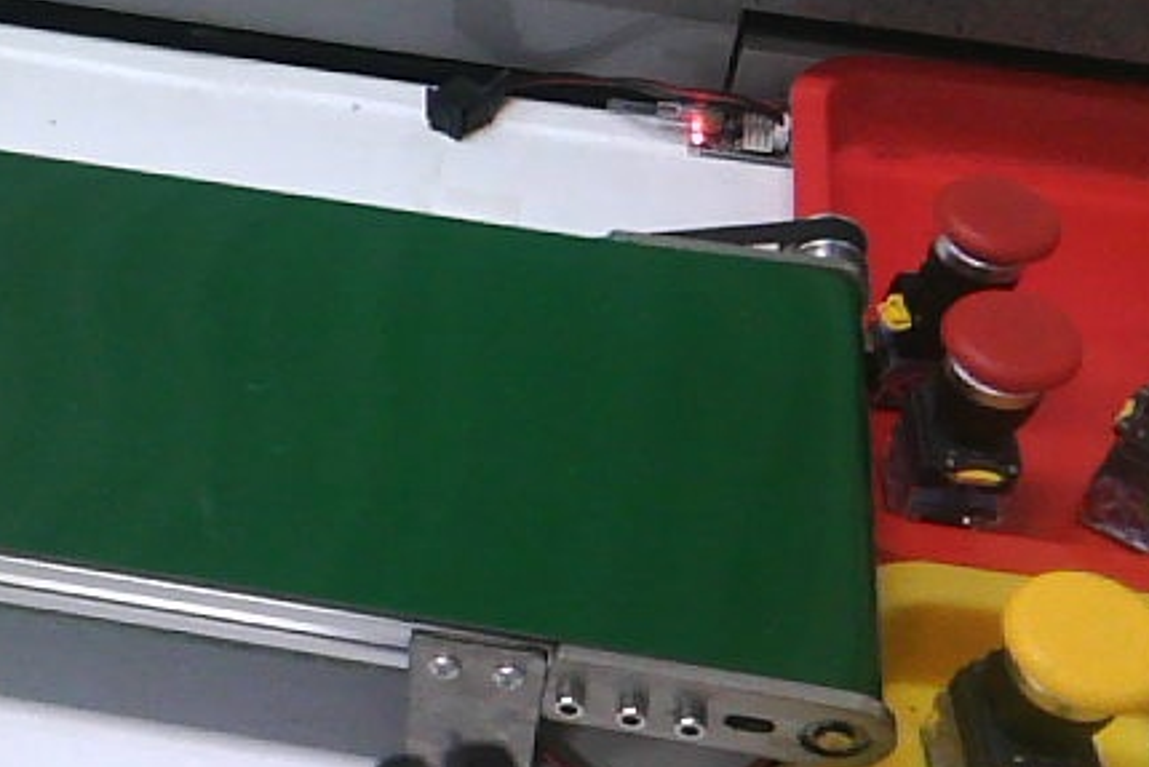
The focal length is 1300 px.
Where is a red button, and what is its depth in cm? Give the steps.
Pixel: (1003, 220)
Endpoints: (936, 221), (1059, 221)
Apparent size = 1059 - 936 = 123 px
Physical size ~ 3.6 cm
Distance from the camera = focal length * physical size / apparent size = 1300 * 3.6 / 123 = 38.0 cm
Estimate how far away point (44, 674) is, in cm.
37.8
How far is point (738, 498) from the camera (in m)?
0.34
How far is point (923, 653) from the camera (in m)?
0.38
